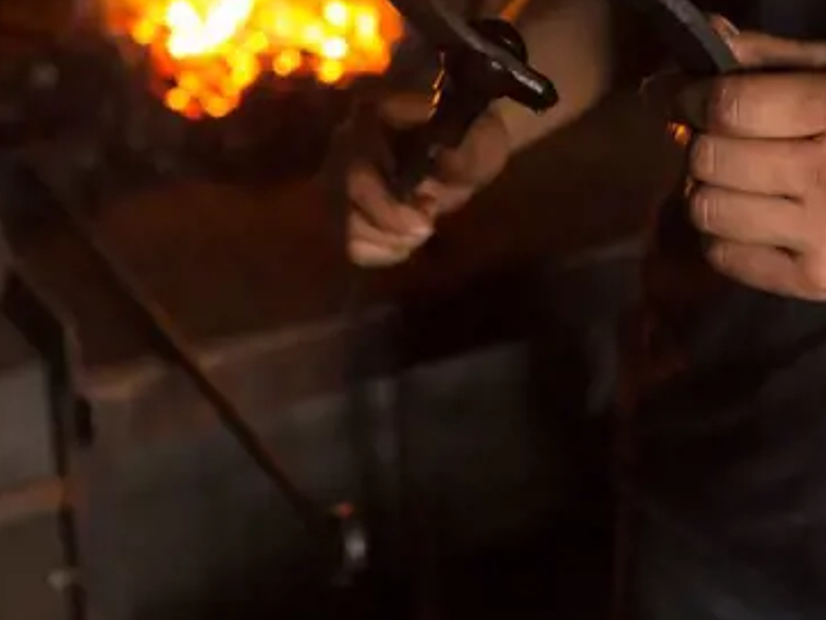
Question: In three-dimensional space, how far apart are the dark metal tool @ column 497, row 42 and point column 724, row 220 (cm)? Tell me briefly.
Answer: Estimated: 22cm.

Question: In three-dimensional space, how far apart are point column 211, row 179 and the metal rod @ column 209, row 387 (cm)? Tell me briefly.
Answer: Estimated: 32cm.

Question: In three-dimensional space, how far apart are point column 8, row 26 and point column 417, row 371 (cm)? Tell me briefly.
Answer: Estimated: 53cm.

Question: How far into the scene is point column 724, row 220, counting from the camera (cm)? Tell me briefly.
Answer: Somewhere near 128cm.

Question: Can you see whether the dark metal tool @ column 497, row 42 or the metal rod @ column 209, row 387 is farther from the camera? Answer in a sentence.
Answer: The metal rod is the farther one.

Question: What's the range from the camera to point column 8, row 26 (cm)? Tell me briefly.
Answer: Close to 243cm.

Question: Point column 417, row 371 closer than 400cm to the lens?
Answer: yes

